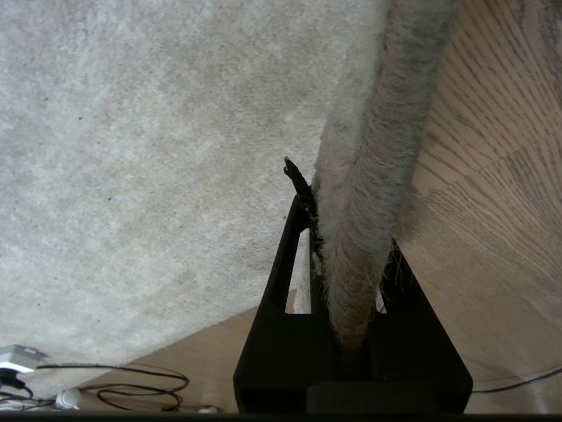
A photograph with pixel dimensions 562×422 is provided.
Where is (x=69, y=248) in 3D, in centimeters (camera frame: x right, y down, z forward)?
(-24.5, 4.3, 44.9)

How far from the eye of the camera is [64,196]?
37.6 cm

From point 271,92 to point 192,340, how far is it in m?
0.510

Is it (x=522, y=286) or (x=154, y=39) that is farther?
(x=522, y=286)

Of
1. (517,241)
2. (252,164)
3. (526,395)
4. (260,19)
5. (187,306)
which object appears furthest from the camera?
(526,395)

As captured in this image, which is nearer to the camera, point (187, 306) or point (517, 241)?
point (517, 241)

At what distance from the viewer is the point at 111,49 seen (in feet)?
0.840

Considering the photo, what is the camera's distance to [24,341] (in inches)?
27.49

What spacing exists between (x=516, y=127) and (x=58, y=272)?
1.735 ft

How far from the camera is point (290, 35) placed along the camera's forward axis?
0.792 feet

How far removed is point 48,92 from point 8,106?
0.039 m

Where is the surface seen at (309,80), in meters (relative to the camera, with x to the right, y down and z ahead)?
(0.019, -0.091, 0.265)

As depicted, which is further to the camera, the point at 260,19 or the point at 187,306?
the point at 187,306

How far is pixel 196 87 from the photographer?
0.275 m

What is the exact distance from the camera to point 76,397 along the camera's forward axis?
38.73 inches

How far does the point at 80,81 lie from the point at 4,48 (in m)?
0.046

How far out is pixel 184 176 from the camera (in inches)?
13.62

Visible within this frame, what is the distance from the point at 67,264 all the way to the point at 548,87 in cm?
52.7

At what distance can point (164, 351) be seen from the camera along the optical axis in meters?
0.709

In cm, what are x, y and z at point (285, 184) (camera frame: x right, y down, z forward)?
(0.3, -2.4, 35.3)

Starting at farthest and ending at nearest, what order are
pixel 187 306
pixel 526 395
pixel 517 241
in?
pixel 526 395
pixel 187 306
pixel 517 241

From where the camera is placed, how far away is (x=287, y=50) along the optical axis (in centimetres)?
24.9

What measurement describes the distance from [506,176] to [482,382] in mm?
650
